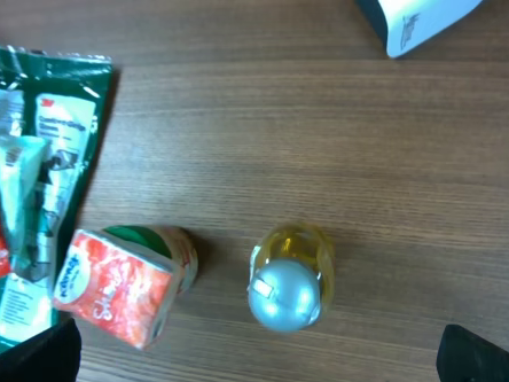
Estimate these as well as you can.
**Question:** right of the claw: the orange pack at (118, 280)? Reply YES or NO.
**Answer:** NO

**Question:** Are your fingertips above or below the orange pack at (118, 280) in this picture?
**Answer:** below

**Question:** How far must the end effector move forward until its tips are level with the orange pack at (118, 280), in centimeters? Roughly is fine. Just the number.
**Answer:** 12

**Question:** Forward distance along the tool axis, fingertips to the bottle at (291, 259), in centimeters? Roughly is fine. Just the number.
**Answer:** 7

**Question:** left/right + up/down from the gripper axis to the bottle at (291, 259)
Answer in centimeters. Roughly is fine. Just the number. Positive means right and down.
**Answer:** [1, 2]

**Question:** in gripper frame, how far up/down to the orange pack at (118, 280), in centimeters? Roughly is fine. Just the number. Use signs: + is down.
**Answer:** 7

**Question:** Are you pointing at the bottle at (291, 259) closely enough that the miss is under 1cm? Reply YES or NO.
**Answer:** NO

